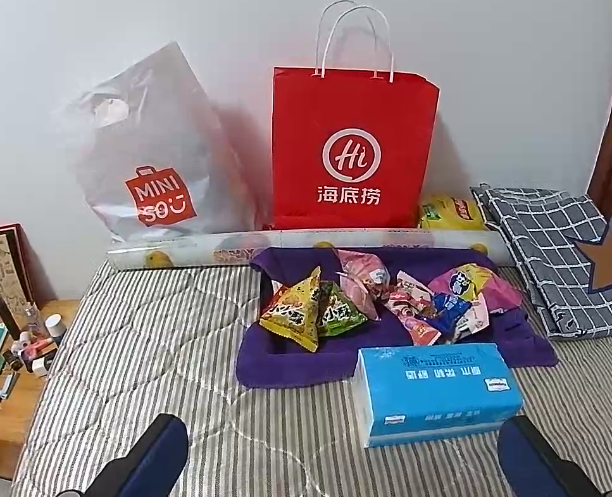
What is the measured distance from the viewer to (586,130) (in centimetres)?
63.5

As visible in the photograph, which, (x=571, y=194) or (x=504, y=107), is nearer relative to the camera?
(x=504, y=107)

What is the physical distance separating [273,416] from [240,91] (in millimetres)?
493

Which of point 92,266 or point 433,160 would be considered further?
point 92,266

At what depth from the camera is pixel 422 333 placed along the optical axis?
42.7 cm

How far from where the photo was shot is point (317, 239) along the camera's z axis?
562 millimetres

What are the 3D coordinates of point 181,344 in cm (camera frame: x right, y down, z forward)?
(-15.3, 11.2, 44.8)

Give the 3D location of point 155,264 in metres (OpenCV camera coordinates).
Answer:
(-0.227, 0.019, 0.558)

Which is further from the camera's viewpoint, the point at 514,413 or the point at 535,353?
the point at 535,353

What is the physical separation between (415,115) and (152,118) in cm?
35.0

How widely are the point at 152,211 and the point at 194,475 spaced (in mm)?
377

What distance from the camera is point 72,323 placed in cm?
47.2

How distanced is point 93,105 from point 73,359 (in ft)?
1.059

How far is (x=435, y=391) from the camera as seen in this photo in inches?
12.62

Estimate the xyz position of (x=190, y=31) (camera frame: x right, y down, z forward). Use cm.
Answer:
(-19.0, -35.3, 53.9)

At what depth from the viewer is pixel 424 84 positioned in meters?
0.488

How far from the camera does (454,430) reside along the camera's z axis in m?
0.325

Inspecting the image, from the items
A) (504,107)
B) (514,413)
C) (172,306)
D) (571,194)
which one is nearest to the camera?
(514,413)

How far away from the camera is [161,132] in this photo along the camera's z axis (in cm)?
46.8

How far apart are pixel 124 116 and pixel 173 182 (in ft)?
0.406

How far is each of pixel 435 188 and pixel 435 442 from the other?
50.0 centimetres

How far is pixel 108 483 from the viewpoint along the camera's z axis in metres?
0.069

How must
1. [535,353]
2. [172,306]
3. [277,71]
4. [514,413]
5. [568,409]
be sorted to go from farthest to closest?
[277,71], [172,306], [535,353], [568,409], [514,413]
